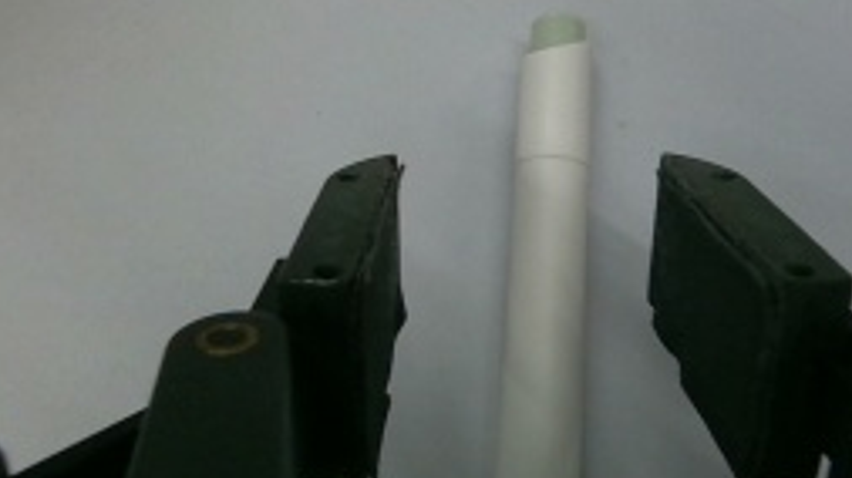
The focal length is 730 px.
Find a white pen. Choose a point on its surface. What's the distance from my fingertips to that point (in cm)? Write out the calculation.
Where the fingertips would meet: pixel (521, 207), depth: about 11.2 cm
White pen: pixel (547, 318), depth: about 12.2 cm
Ahead = object depth - fingertip depth = 12.2 - 11.2 = 1.0 cm
Right of the fingertips: about 0.5 cm
Down from the fingertips: about 1.9 cm
Total distance = sqrt(ahead^2 + right^2 + down^2) = sqrt(1.0^2 + 0.5^2 + 1.9^2) = 2.2 cm
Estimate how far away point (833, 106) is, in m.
0.14
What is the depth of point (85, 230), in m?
0.14
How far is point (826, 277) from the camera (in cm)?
6.9
